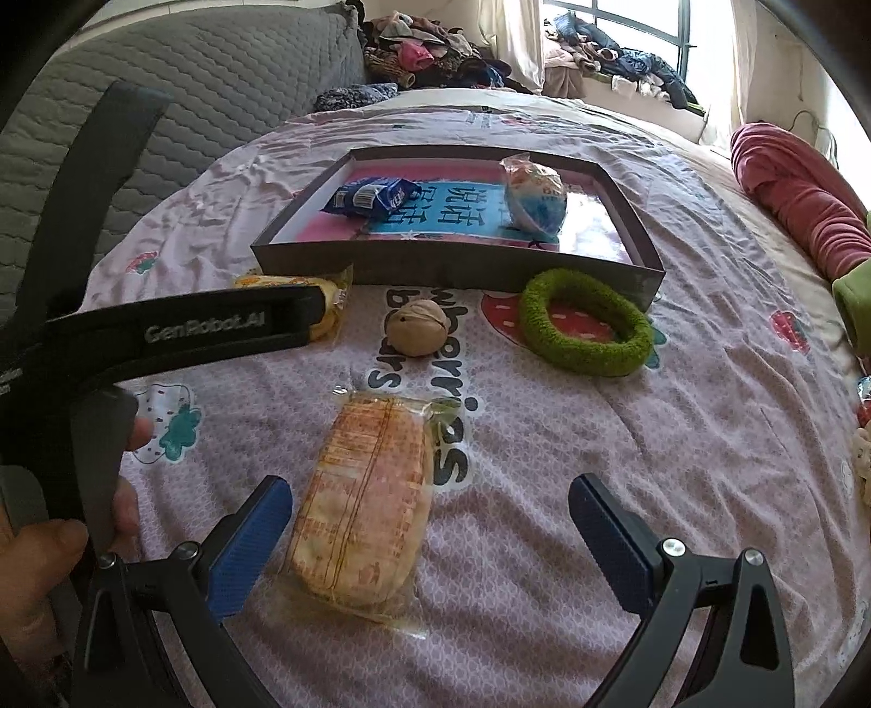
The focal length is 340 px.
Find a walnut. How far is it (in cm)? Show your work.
Location: (417, 326)
Opposite edges: (389, 344), (445, 314)
Size in the image = sqrt((445 - 389)^2 + (344 - 314)^2) = 64 px
True size: about 3.5 cm
Depth = focal length * true size / size in the image = 340 * 3.5 / 64 = 18.6 cm
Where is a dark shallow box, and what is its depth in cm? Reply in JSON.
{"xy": [435, 267], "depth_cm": 21.1}
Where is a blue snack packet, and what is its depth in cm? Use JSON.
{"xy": [376, 196], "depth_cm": 25.4}
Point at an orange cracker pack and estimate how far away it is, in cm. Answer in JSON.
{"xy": [361, 500], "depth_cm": 10.5}
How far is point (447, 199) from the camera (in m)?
0.289
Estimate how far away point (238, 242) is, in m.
0.279
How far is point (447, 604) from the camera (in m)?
0.100
